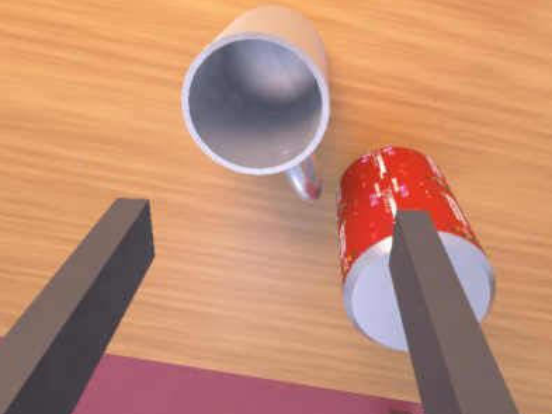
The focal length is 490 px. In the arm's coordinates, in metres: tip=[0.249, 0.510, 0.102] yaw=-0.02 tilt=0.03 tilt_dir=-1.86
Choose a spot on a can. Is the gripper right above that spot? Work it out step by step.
Can: at (371, 232)
Going straight down, the gripper lands at: (295, 85)
Error right in the image ≈ 0.042 m
Error up in the image ≈ -0.047 m
Image right, in the arm's axes = (cos(yaw), sin(yaw)) = (cos(-0.02), sin(-0.02)) = (1.000, -0.020)
Image up, in the arm's axes = (-sin(yaw), cos(yaw)) = (0.020, 1.000)
Move = error right * image right + error up * image up = 0.042 * (1.000, -0.020) + (-0.047) * (0.020, 1.000) = (0.041, -0.048) m
Goal = tip + move = (0.249, 0.510) + (0.041, -0.048) = (0.290, 0.462) m
Length of the move = sqrt(0.041^2 + (-0.048)^2) = 0.063 m
Lined up (within 0.02 m)? 0.063 >= 0.02, so no
